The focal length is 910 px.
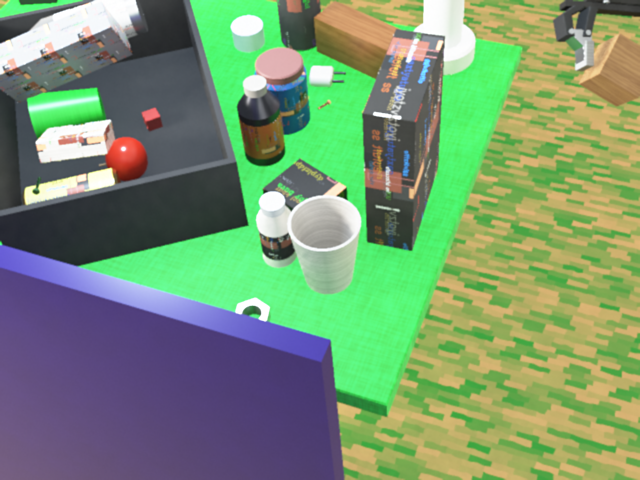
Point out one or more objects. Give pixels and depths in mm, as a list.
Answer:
- cup [325,232]: 1126 mm
- block [615,71]: 772 mm

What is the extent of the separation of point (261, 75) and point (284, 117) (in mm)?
72

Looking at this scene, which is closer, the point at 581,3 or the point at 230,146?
the point at 581,3

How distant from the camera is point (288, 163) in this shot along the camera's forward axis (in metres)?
1.27

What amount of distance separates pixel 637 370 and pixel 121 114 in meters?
1.13

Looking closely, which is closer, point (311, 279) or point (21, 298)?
point (21, 298)

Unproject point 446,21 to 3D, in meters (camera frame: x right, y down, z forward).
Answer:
(0.182, -0.314, 1.312)

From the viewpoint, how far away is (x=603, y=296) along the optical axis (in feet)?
6.34

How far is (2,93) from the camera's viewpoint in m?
1.30

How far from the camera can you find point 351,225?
1.09 m

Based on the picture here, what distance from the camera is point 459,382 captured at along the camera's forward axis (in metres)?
1.82

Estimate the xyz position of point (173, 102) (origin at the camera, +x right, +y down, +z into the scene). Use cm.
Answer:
(-21.9, -20.5, 136.2)

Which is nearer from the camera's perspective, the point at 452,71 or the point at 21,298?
the point at 21,298

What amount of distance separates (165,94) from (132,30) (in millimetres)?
121

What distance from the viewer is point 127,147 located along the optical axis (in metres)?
1.22

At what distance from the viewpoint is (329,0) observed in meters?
2.66

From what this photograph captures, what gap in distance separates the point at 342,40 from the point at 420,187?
1.154 feet

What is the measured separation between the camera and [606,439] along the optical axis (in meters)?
1.73
